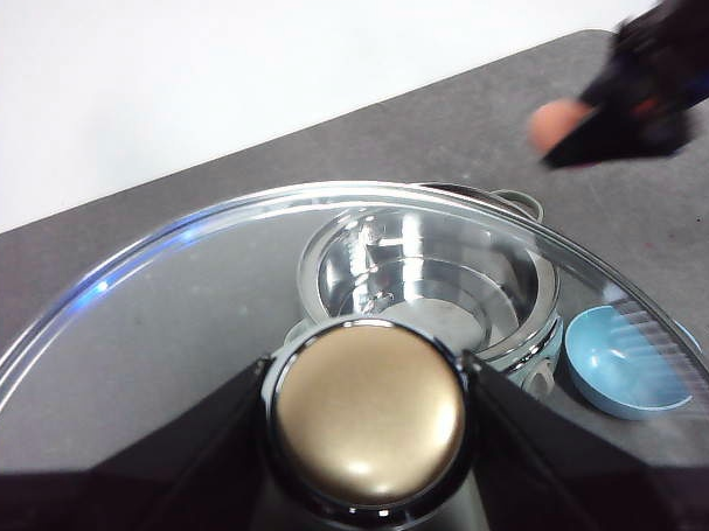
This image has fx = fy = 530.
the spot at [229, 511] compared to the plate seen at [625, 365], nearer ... The spot at [229, 511]
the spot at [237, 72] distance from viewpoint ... 32.4 inches
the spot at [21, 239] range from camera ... 30.9 inches
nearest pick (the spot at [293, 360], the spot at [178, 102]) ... The spot at [293, 360]
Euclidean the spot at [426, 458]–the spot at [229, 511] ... 1.4 inches
